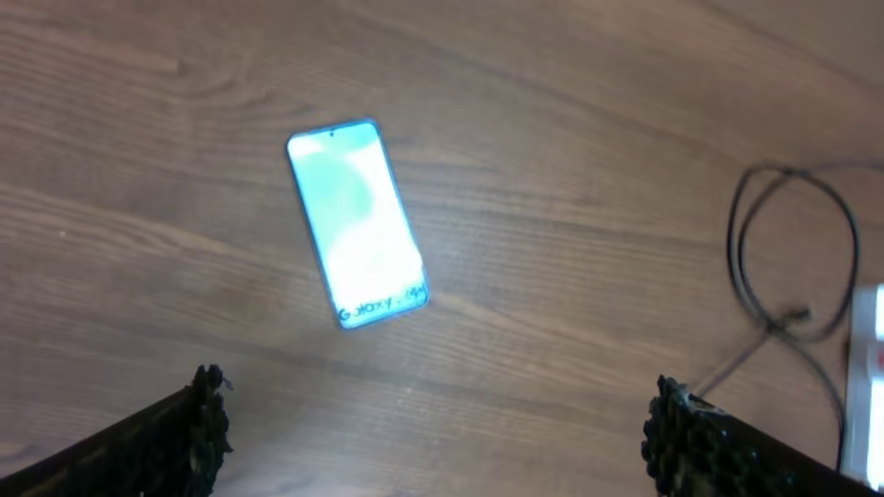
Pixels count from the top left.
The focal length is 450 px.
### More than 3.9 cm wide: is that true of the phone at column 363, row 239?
yes

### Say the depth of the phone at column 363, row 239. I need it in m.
It's about 0.355 m away.

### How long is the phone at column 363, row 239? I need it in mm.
That's around 157 mm.

